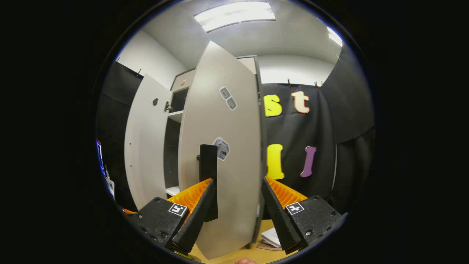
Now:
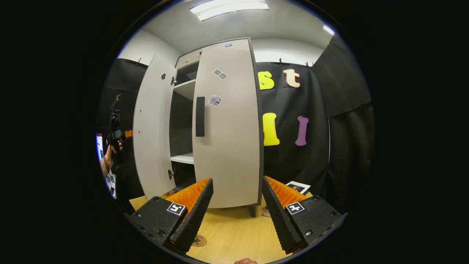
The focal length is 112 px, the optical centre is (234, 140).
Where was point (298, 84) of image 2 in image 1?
[307, 109]
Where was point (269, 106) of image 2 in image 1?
[276, 136]
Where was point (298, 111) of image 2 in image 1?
[306, 140]
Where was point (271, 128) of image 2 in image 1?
[276, 162]
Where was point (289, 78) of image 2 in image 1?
[298, 102]
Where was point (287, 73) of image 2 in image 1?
[296, 96]
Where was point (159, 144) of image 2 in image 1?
[154, 178]
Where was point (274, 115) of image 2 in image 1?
[280, 146]
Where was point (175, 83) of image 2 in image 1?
[169, 109]
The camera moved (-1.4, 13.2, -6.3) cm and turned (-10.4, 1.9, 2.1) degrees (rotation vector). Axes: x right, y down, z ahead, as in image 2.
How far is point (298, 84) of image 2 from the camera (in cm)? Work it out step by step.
Match in image 1: (307, 109)
Lens distortion: too large to triangulate
Depth ≈ 77.4 cm
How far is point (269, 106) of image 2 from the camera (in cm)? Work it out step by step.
Match in image 1: (276, 136)
Lens distortion: too large to triangulate
Depth ≈ 83.2 cm
